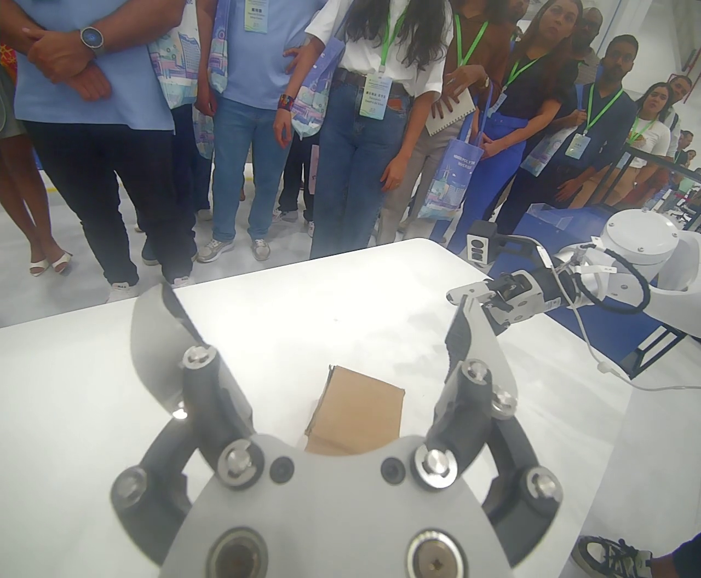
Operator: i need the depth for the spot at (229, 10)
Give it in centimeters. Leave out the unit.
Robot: 88.3
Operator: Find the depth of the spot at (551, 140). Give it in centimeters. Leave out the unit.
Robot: 148.0
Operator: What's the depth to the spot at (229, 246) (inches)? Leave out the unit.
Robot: 66.6
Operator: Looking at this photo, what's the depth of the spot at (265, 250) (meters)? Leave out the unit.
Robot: 1.691
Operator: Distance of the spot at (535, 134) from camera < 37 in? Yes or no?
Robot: No
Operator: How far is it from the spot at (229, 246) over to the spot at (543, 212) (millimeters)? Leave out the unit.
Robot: 1627
